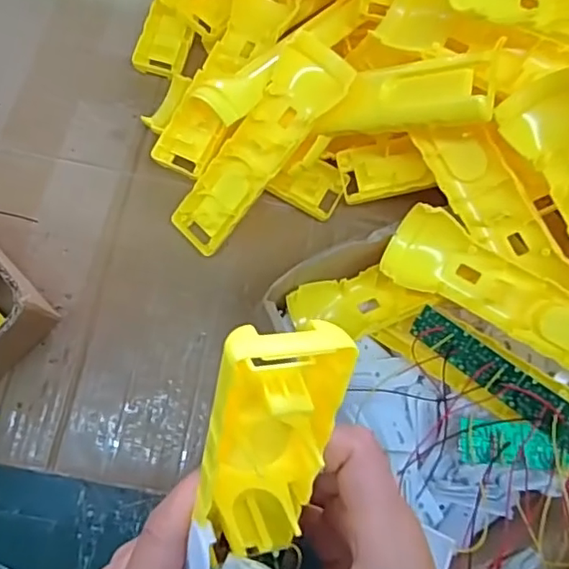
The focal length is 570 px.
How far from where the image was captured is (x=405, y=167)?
0.431 metres

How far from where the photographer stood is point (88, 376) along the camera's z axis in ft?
1.316

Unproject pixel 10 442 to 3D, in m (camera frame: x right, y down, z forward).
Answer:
(-0.187, 0.107, 0.384)

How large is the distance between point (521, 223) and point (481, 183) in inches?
1.41

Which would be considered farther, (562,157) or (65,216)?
(65,216)

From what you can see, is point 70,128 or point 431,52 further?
point 70,128

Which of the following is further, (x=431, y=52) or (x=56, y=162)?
(x=56, y=162)

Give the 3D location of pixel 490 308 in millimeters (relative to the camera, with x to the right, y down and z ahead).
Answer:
(132, 14, 385)

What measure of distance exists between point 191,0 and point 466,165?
25.5 cm

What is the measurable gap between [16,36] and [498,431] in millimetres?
481

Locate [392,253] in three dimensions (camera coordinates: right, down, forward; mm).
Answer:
(70, -21, 383)

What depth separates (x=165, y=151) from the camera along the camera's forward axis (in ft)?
1.369

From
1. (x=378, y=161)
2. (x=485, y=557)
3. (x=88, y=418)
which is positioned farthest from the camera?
(x=378, y=161)

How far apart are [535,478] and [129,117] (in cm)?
38.5

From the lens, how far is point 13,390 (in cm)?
39.1

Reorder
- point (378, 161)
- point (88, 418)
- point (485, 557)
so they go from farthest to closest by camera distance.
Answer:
point (378, 161), point (88, 418), point (485, 557)

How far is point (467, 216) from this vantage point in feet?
1.269

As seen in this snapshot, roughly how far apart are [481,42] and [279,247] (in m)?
0.194

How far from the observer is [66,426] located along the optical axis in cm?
39.2

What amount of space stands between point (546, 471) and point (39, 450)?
1.052 feet

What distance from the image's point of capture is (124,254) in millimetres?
426

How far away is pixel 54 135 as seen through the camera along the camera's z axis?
446mm

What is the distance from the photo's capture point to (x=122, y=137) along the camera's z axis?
0.449 metres
